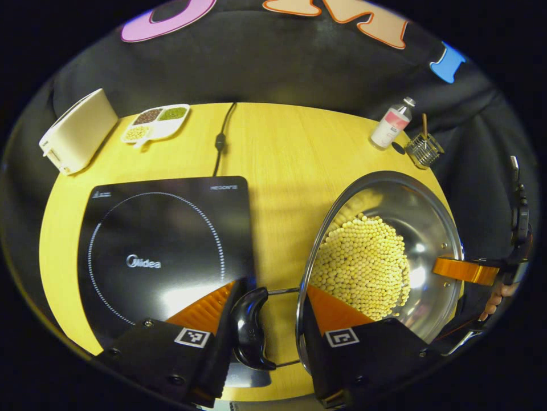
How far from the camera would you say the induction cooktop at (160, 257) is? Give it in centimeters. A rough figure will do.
17
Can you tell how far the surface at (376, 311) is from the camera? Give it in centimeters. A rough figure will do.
16
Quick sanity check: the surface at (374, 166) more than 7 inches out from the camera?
Yes.
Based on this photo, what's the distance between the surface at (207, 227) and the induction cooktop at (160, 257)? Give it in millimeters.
70
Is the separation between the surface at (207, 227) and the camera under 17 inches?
Yes.
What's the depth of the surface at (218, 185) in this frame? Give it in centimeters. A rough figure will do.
23
